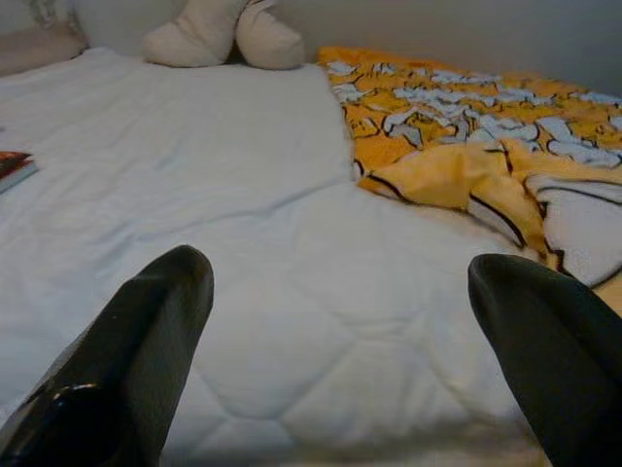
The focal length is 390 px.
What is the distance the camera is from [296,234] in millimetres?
415

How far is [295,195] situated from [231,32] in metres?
0.89

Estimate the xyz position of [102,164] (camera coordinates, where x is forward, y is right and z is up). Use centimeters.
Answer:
(53.4, -28.1, 9.1)

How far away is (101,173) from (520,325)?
1.773ft

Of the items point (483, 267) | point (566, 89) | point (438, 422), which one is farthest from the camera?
point (566, 89)

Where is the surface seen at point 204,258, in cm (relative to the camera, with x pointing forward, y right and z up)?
(10.2, -2.7, -0.7)

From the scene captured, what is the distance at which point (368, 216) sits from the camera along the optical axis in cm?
45.0

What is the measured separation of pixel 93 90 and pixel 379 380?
2.841 feet

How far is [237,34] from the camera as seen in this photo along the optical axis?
3.807ft

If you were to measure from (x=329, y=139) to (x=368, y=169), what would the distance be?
0.521 ft

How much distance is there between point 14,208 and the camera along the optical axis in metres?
0.42

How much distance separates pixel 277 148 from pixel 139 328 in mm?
581

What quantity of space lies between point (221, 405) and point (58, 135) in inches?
21.26

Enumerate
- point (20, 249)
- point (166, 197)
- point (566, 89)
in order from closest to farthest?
point (20, 249) → point (166, 197) → point (566, 89)

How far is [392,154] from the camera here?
58.4cm

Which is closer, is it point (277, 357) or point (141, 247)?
point (277, 357)

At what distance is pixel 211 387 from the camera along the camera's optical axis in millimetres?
289

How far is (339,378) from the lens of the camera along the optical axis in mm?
300

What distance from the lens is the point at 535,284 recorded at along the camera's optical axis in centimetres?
7.8

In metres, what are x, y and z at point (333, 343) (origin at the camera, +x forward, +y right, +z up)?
(0.315, 0.019, -0.089)

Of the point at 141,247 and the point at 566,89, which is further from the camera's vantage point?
the point at 566,89

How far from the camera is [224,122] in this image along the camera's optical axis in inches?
28.44

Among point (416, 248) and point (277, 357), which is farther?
point (416, 248)
